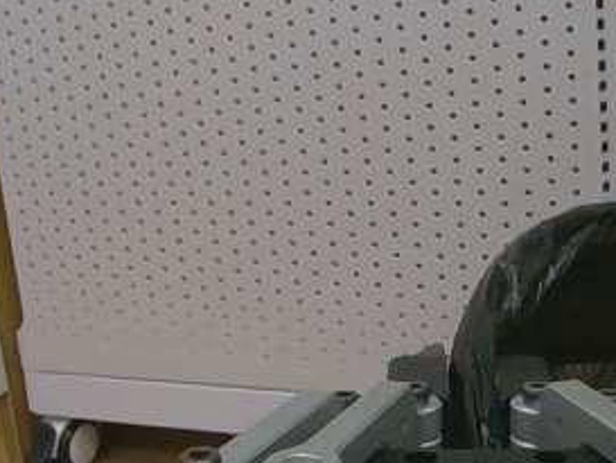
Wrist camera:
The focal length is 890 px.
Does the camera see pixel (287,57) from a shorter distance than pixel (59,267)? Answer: yep
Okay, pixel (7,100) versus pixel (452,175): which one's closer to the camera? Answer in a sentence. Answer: Pixel (452,175) is closer to the camera.
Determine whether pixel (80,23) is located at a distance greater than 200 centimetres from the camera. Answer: nope
